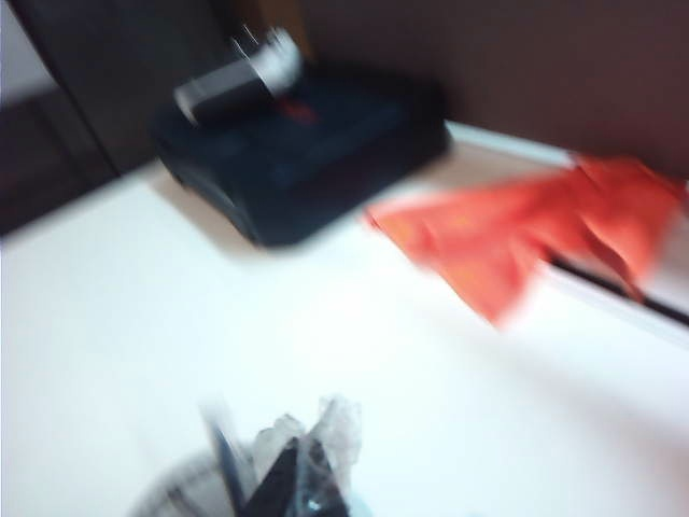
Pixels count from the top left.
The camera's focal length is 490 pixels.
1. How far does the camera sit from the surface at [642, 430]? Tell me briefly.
The depth is 0.30 metres.
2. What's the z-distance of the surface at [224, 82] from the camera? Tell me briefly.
0.61 metres or so.
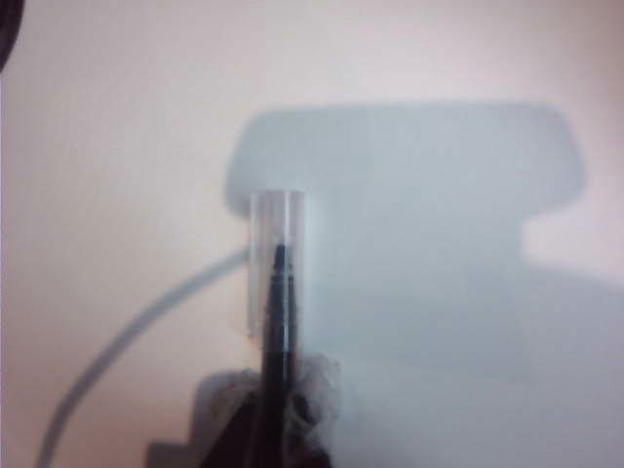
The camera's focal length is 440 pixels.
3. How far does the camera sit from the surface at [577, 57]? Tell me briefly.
The depth is 0.10 metres.
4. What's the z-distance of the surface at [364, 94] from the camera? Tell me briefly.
0.11 metres or so.
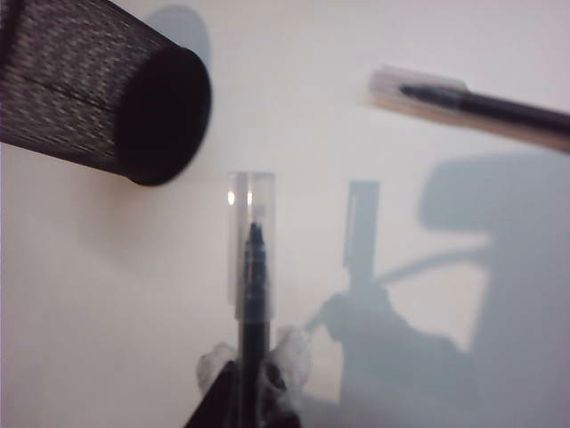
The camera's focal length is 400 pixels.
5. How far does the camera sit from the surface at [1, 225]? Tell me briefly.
The depth is 0.34 metres.
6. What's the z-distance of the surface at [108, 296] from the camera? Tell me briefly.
0.25 metres or so.
